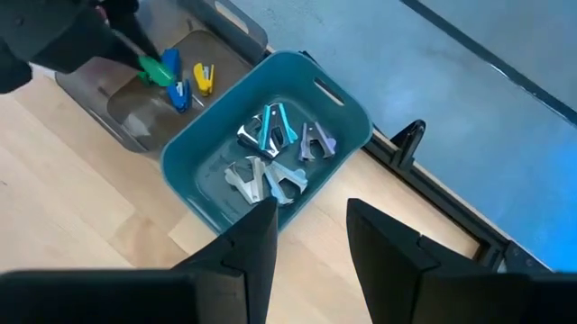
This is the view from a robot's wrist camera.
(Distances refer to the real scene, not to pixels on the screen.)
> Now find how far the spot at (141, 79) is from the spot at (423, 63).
My estimate is 57.2 inches.
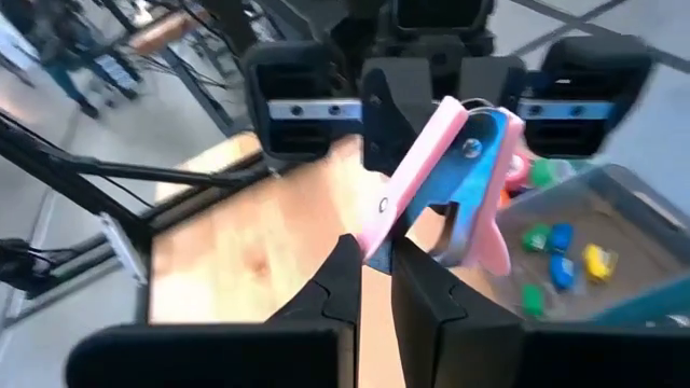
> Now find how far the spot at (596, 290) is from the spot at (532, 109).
My estimate is 13.5 inches.
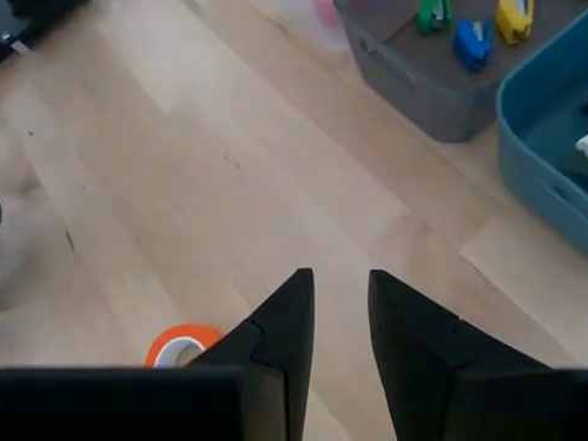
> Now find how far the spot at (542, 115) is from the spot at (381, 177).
My estimate is 4.8 inches.
